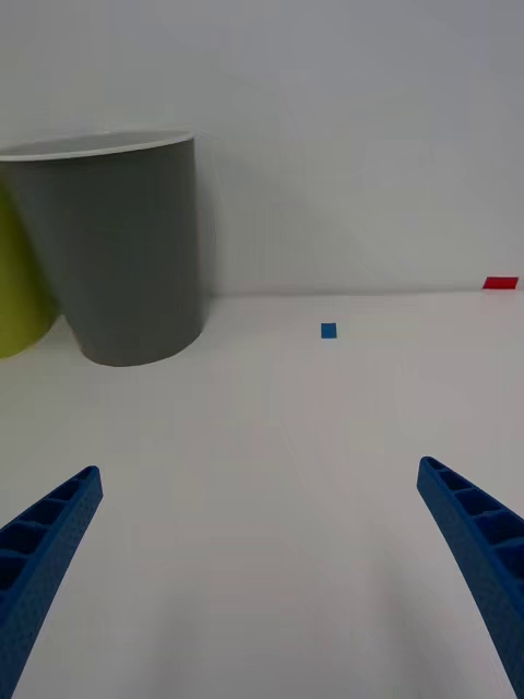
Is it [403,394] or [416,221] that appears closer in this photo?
[403,394]

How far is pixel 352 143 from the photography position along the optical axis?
1.703 feet

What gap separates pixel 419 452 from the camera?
0.36 metres

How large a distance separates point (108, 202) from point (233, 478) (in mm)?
264

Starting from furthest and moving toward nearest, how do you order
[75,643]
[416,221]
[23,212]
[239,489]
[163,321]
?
1. [416,221]
2. [163,321]
3. [23,212]
4. [239,489]
5. [75,643]

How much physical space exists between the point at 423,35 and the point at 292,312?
1.119 ft

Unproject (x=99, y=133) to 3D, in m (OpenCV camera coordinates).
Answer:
(-0.194, -0.270, 0.524)

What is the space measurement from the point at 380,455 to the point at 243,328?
0.26 metres

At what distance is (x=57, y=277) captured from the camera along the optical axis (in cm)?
43.7

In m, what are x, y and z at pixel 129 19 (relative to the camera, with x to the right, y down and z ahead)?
(-0.139, -0.363, 0.461)

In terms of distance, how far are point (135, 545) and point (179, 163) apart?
1.110 feet

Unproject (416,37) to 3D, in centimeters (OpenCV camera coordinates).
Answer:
(17.2, -34.0, 45.8)

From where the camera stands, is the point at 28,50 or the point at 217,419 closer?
the point at 217,419

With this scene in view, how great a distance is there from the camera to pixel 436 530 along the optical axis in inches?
11.61

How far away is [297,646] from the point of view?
0.786 feet

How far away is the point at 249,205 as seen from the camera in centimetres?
56.6

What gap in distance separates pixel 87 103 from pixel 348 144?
1.041 feet

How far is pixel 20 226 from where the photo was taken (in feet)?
1.63

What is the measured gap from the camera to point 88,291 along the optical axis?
435mm

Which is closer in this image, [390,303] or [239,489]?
[239,489]

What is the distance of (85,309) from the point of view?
452mm

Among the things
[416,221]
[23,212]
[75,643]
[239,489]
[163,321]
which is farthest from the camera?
[416,221]

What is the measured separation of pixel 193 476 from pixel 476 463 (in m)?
0.23
